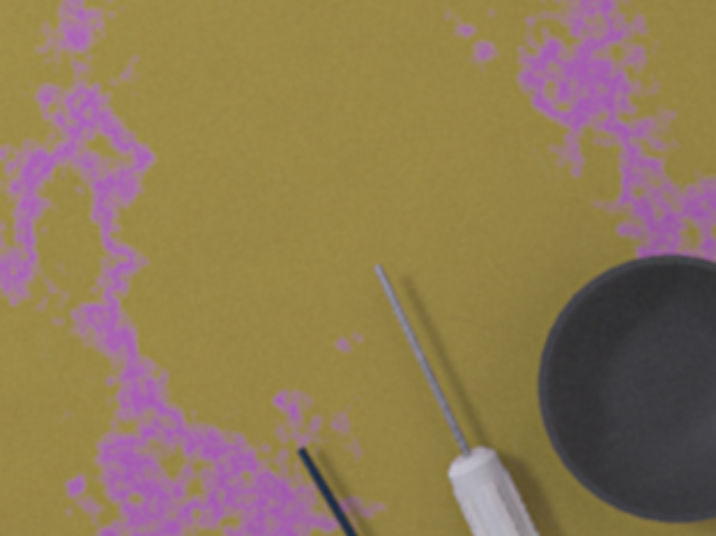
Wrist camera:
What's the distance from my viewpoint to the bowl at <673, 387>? 225 millimeters
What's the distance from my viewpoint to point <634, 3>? 237 millimeters
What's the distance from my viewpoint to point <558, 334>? 214 millimeters
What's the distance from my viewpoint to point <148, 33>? 284 millimeters
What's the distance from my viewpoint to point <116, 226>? 283 millimeters
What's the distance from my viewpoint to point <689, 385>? 223 millimeters
